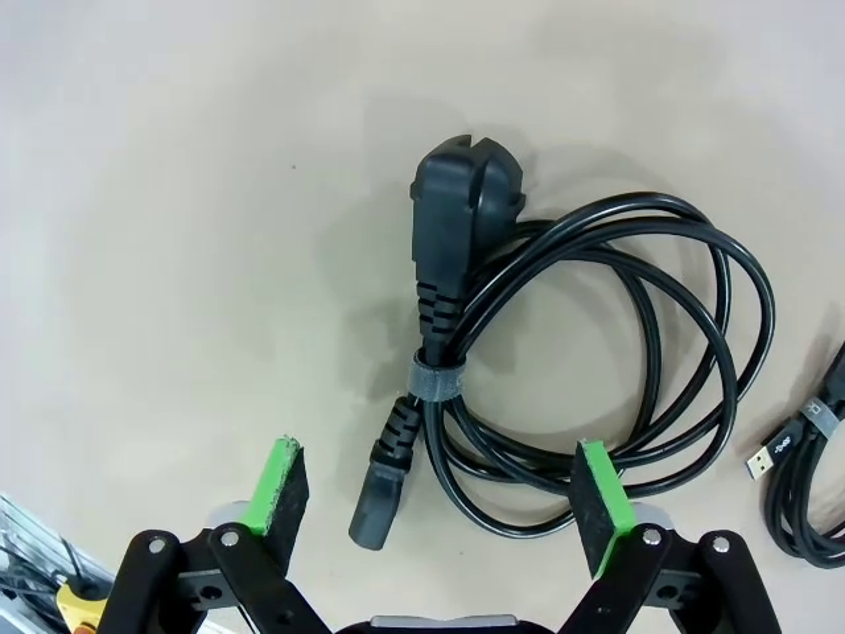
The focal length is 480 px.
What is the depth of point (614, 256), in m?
0.153
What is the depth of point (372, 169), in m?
0.169
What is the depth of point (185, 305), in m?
0.186
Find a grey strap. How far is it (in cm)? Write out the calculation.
Pixel: (435, 381)
Opposite edges: (409, 378), (462, 387)
Apparent span = √((462 - 409)² + (387 - 378)²) = 54 px
Real span ≈ 1.9 cm
Depth = focal length · real span / apparent span = 480 · 1.9 / 54 = 16.9 cm
